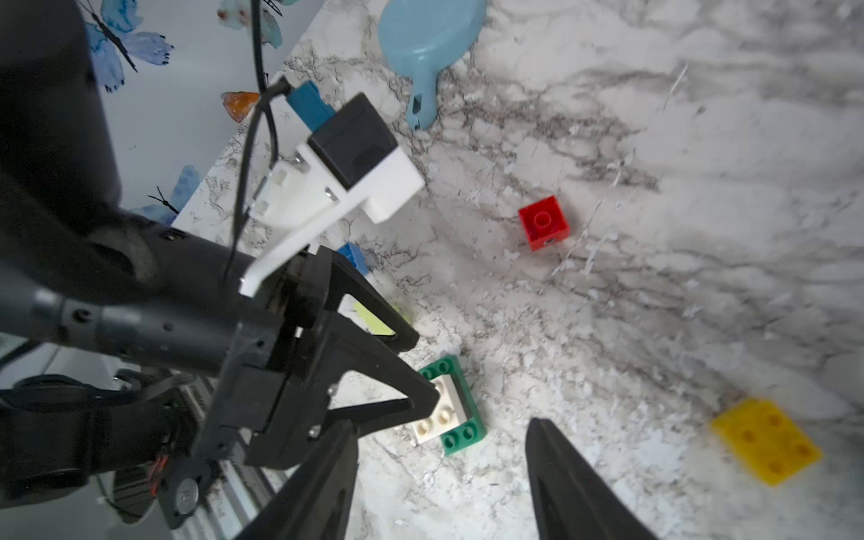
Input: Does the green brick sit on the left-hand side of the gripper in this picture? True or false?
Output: false
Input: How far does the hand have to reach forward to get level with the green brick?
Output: 9.2 centimeters
